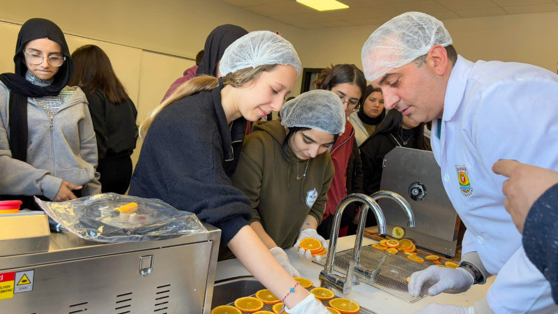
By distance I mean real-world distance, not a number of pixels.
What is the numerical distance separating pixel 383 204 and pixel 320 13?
467cm

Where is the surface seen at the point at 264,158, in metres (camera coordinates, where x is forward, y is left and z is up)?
(1.68, 0.06, 0.00)

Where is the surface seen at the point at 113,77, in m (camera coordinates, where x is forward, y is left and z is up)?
(2.90, 1.18, 0.57)

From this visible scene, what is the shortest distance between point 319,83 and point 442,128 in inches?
51.2

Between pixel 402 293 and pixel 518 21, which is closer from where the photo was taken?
pixel 402 293

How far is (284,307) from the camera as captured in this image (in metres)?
1.18

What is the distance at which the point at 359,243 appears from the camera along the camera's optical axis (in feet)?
5.16

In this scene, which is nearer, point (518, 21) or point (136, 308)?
point (136, 308)

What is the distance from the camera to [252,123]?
2.03 metres

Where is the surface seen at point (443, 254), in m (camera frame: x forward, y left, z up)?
(2.01, -0.82, -0.48)

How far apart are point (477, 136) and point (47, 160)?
1.98m

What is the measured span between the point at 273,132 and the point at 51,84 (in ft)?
4.06

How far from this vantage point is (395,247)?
2004 millimetres

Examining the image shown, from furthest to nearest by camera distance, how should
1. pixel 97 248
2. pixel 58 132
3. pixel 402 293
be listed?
pixel 58 132 → pixel 402 293 → pixel 97 248

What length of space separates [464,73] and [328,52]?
6.15 metres

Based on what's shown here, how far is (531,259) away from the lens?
0.64 meters

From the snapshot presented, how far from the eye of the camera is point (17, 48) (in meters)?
2.04

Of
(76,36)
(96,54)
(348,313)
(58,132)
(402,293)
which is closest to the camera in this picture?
(348,313)

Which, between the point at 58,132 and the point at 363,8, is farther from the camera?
the point at 363,8

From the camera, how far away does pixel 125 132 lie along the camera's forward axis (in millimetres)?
2963

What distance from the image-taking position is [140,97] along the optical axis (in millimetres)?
5410

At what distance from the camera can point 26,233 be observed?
29.0 inches

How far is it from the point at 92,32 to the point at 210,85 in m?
4.21
